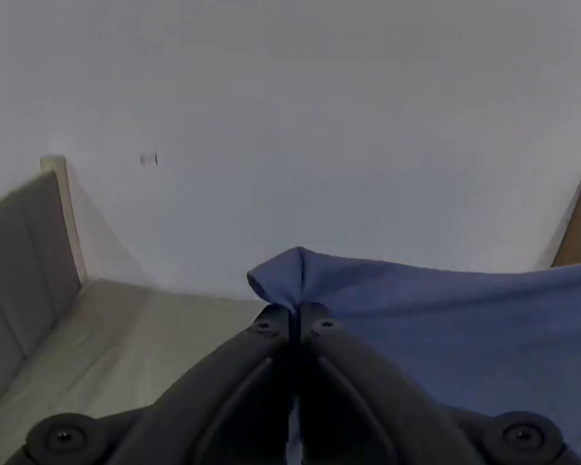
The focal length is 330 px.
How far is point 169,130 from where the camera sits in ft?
2.334

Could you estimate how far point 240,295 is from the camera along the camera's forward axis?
938mm

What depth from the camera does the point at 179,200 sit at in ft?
2.618

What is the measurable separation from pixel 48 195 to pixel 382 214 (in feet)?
2.870

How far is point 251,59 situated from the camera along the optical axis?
0.630 m

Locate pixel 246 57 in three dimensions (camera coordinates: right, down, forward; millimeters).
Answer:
(-97, -372, 628)

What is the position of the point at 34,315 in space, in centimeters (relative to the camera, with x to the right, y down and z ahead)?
(-64.1, 24.2, 66.0)

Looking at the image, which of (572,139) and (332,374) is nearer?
(332,374)

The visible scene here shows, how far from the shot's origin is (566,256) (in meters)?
0.807

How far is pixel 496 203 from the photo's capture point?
0.779m

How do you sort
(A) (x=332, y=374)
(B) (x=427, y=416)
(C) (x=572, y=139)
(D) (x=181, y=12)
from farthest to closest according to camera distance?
(C) (x=572, y=139) → (D) (x=181, y=12) → (A) (x=332, y=374) → (B) (x=427, y=416)

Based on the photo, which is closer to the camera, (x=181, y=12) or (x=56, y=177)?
(x=181, y=12)

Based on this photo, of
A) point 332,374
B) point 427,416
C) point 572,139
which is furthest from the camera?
point 572,139

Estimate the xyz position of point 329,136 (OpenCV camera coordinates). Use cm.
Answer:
(8.9, -21.4, 70.9)

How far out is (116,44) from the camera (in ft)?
1.999

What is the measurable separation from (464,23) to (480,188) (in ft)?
1.366

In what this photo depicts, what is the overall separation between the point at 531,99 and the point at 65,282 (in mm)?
1368

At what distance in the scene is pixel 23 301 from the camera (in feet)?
2.034

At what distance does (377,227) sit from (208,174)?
0.441 m

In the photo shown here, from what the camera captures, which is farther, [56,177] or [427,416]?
[56,177]

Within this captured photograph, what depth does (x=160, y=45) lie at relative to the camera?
2.016 ft

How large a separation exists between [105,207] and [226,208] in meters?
0.357

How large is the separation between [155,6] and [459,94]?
735mm
